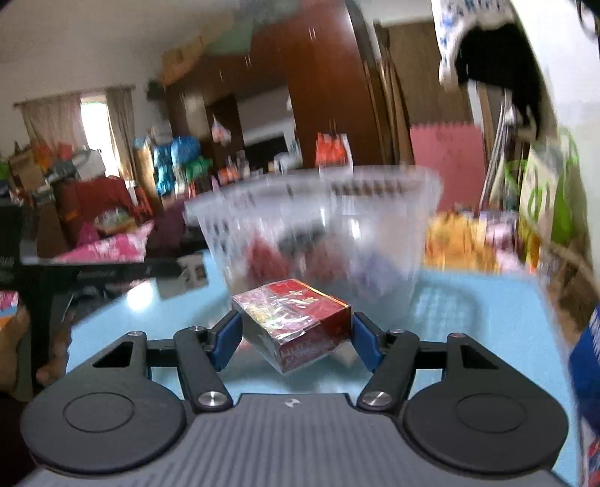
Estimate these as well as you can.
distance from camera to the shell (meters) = not in frame
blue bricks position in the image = not in this picture
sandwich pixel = no sandwich visible
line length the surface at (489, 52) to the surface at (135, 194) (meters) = 3.8
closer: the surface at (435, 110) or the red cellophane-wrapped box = red cellophane-wrapped box
